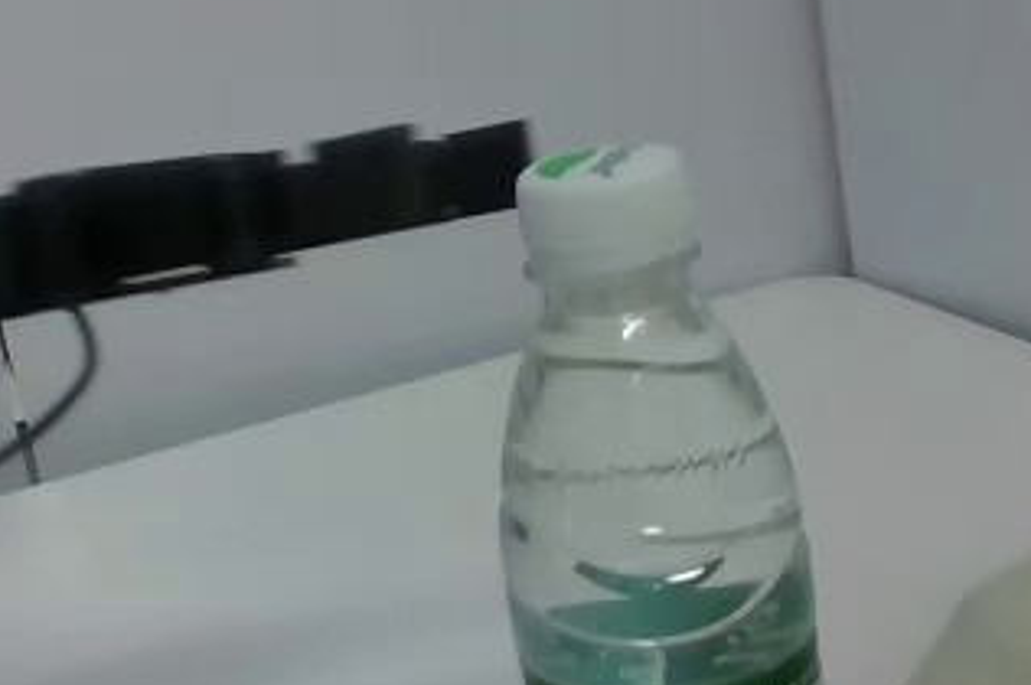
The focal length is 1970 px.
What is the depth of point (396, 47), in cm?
81.0
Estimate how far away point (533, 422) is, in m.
0.376
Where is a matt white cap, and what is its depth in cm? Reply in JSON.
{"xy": [601, 210], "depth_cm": 35.1}
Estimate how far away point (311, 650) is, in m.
0.606
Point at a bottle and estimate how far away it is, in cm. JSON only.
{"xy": [654, 503], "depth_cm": 36.5}
